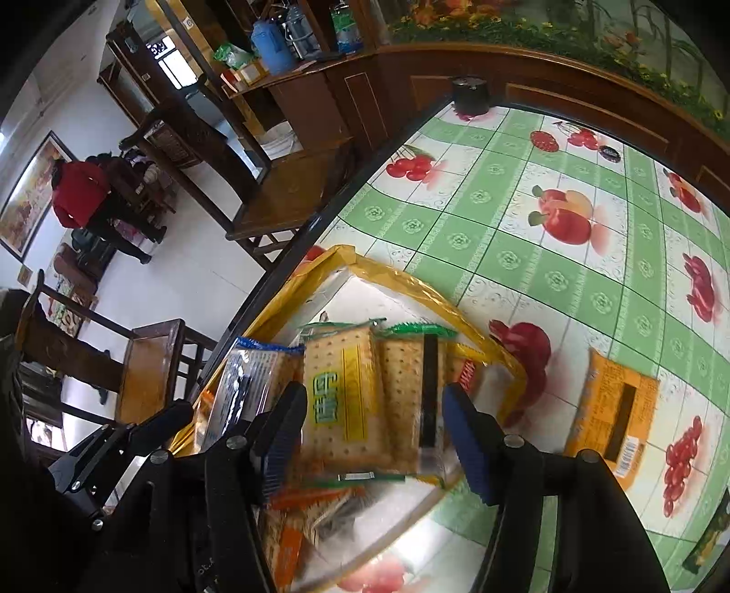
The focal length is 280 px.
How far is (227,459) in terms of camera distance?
0.212 feet

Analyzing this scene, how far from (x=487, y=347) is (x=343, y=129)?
1371 millimetres

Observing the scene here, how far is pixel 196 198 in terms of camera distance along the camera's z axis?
0.680 metres

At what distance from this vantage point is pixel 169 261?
1865 mm

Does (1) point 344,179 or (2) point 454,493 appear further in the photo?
(1) point 344,179

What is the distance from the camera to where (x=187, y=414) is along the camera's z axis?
148mm

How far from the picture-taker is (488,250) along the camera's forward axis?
0.785ft

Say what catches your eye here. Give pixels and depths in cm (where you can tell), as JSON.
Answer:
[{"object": "green-and-white fruit-print cloth", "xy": [524, 219], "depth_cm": 24.1}, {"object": "orange cracker packet", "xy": [615, 411]}, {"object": "small black pot", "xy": [470, 93], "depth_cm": 31.0}]

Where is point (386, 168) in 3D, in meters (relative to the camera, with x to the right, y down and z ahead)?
(0.018, -0.177, 0.312)

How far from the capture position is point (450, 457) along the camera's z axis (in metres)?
0.149

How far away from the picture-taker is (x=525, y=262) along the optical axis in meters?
0.223

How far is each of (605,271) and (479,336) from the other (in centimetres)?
15.7

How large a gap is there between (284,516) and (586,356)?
25.1 centimetres

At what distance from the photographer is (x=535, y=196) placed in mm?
249

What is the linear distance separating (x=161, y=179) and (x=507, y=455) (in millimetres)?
3400

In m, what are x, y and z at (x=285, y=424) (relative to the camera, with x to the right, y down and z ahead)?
(-0.030, 0.039, 0.089)

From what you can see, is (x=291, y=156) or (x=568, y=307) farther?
(x=291, y=156)

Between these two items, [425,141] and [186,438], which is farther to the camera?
[425,141]
